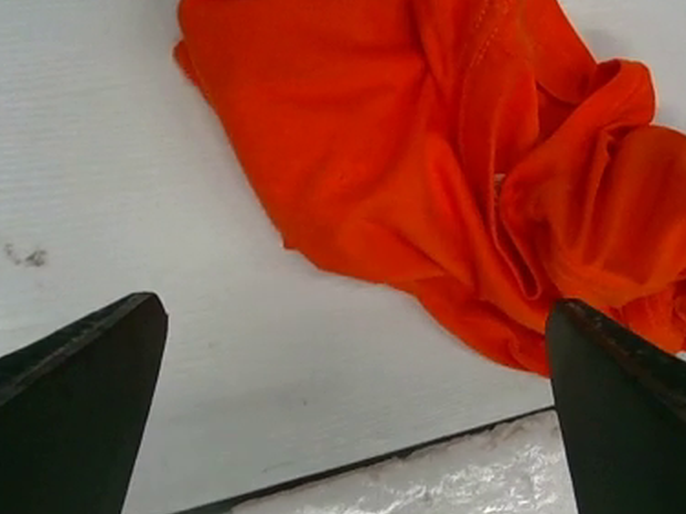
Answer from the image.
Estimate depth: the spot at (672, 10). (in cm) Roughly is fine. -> Around 37 cm.
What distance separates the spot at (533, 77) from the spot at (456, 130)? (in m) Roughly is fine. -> Around 0.04 m.
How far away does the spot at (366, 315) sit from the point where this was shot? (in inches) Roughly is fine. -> Around 14 in.
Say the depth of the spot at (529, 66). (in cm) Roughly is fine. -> Around 29 cm.
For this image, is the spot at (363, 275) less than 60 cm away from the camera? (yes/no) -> Yes.
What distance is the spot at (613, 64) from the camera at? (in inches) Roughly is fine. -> Around 13 in.
